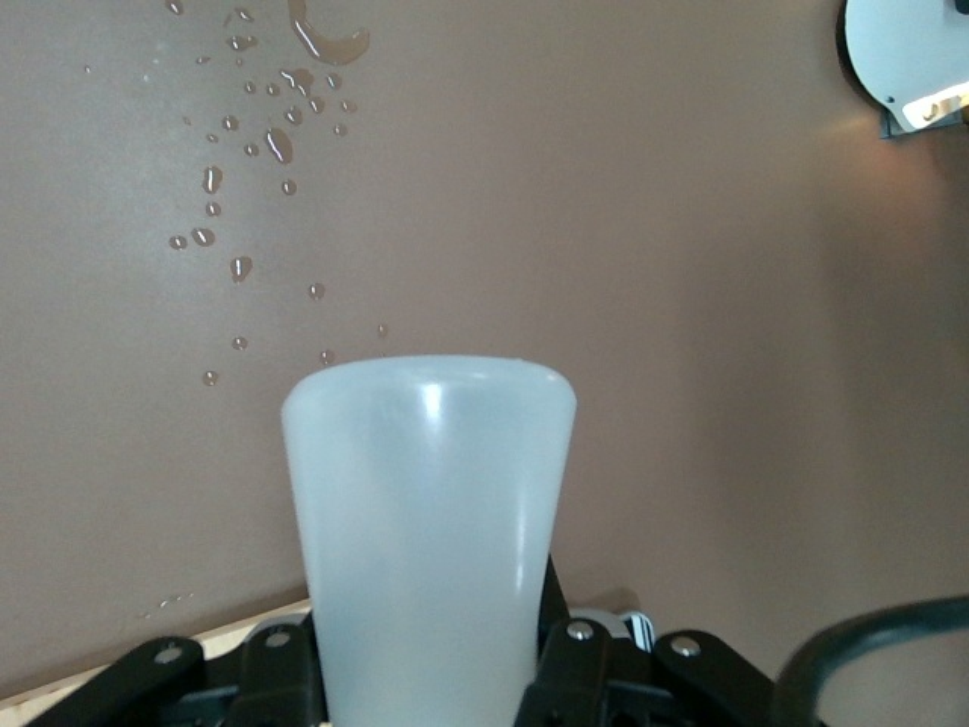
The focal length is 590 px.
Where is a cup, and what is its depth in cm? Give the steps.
Location: (429, 458)
Edges: (300, 541), (550, 541)
Apparent size = 550 − 300 = 250 px
True size ≈ 5.6 cm
Distance = focal length × true size ÷ apparent size = 590 × 5.6 ÷ 250 = 13.2 cm
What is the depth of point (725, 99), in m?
0.52
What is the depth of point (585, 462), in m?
0.48
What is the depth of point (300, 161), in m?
0.40
